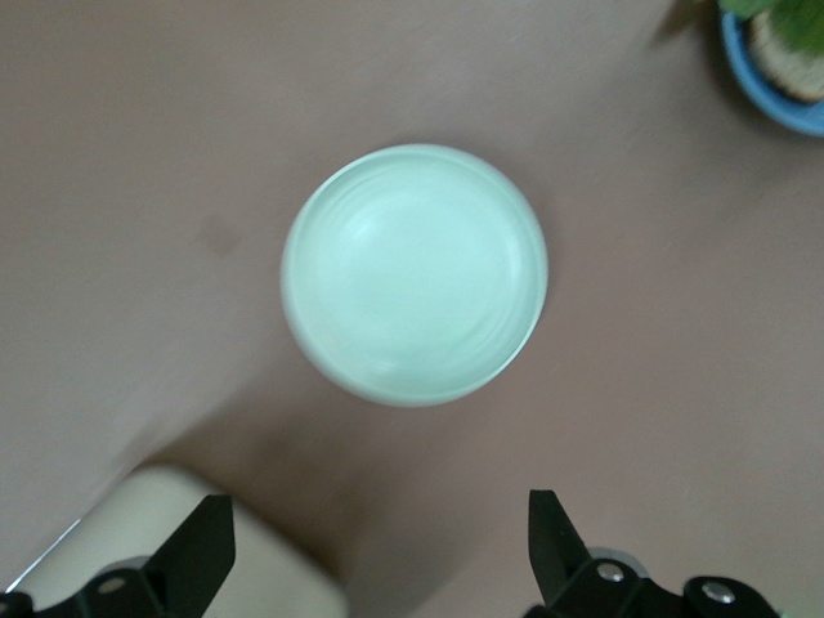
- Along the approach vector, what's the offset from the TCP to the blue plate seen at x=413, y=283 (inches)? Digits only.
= 9.6
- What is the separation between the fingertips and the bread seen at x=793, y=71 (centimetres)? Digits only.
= 42.1
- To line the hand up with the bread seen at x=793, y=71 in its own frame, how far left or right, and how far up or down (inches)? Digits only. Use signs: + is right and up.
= [11.2, 8.7]
